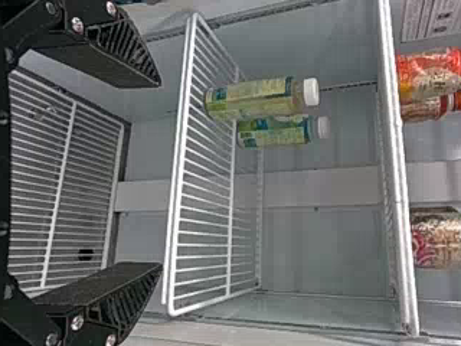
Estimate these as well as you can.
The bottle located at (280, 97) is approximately 5.4 centimeters in width.
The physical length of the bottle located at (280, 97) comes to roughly 18.0 centimeters.
